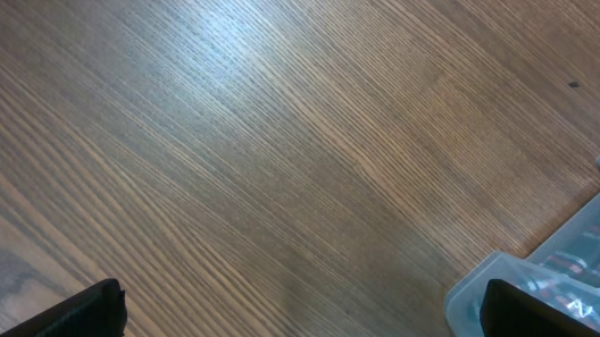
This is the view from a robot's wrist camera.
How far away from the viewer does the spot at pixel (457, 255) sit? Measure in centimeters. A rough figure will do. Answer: 29 cm
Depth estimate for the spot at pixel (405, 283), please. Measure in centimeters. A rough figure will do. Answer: 29 cm
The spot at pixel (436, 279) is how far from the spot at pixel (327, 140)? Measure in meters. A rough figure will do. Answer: 0.14 m
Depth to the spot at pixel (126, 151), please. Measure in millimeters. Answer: 288 mm
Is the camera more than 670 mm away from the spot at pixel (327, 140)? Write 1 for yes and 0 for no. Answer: 0
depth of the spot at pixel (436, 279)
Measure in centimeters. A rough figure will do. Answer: 29 cm
